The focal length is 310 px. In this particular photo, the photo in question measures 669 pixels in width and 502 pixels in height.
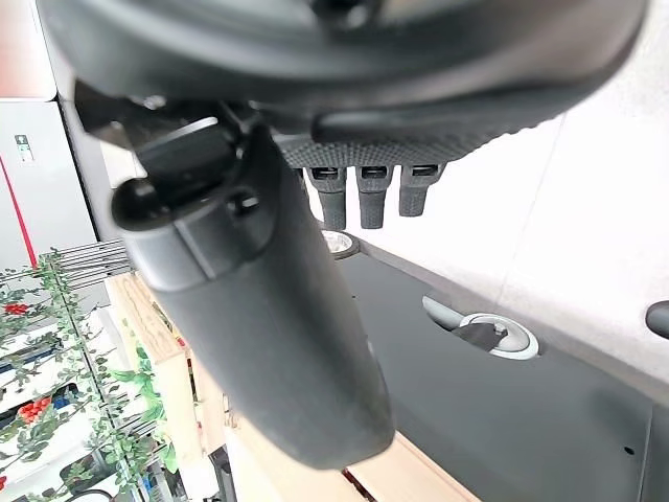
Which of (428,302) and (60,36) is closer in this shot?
(60,36)

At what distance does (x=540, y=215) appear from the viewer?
1.718 ft

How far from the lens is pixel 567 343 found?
545mm

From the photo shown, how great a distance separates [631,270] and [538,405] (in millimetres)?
242

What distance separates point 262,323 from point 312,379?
1.7 centimetres

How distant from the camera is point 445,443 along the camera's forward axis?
400mm

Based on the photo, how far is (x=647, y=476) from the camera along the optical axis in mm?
364

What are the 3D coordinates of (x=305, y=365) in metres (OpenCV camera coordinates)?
(-0.005, 0.022, 0.065)

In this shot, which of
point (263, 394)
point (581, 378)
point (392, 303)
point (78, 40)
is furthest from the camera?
point (392, 303)

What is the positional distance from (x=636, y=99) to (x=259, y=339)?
59.4cm

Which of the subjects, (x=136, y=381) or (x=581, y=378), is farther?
(x=136, y=381)

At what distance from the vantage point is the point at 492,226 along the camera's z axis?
581 mm

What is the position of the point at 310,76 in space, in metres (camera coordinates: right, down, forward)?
(-0.003, -0.027, 0.046)

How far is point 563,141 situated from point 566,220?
0.394ft

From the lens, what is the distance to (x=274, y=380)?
0.211 feet

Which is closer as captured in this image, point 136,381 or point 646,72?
point 646,72

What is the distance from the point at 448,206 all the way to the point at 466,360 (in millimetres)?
295

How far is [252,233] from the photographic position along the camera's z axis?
0.178ft

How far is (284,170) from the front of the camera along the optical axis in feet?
0.199

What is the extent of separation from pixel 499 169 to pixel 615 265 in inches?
8.95

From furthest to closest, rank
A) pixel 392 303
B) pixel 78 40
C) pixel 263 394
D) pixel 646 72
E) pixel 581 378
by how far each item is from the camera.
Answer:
pixel 392 303 > pixel 581 378 > pixel 646 72 > pixel 263 394 > pixel 78 40

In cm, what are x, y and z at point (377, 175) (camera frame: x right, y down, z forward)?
(2.2, -4.0, 14.8)

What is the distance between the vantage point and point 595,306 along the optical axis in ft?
1.655
